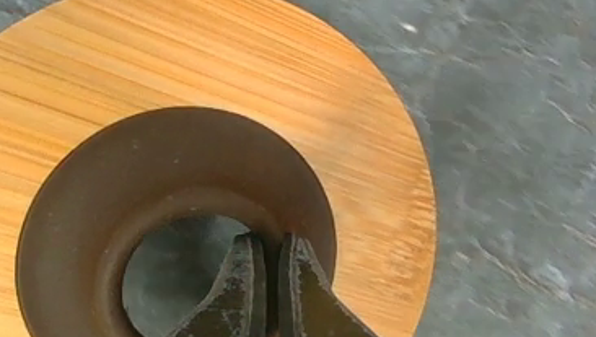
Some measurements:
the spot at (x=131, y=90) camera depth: 0.133 m
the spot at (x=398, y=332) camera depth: 0.169 m
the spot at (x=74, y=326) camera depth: 0.134 m
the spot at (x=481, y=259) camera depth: 0.201 m
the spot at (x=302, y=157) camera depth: 0.150 m
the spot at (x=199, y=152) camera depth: 0.138 m
